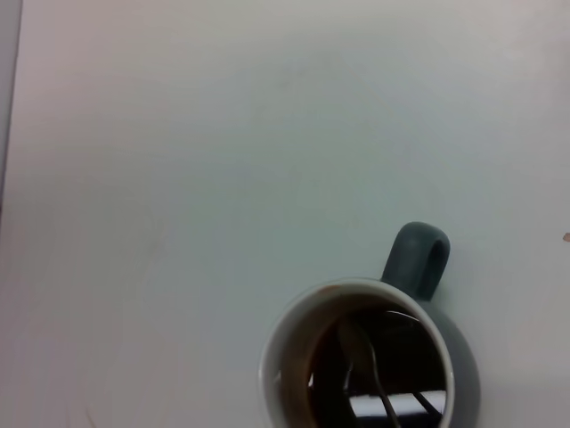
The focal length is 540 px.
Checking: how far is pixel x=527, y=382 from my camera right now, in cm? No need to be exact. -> 27 centimeters
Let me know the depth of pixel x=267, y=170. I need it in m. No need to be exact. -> 0.35 meters
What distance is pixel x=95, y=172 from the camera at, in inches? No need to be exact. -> 16 inches
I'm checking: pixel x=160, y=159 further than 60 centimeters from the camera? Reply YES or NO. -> NO
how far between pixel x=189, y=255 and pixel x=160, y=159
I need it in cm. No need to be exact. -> 8 centimeters
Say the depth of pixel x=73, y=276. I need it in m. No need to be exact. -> 0.39 meters
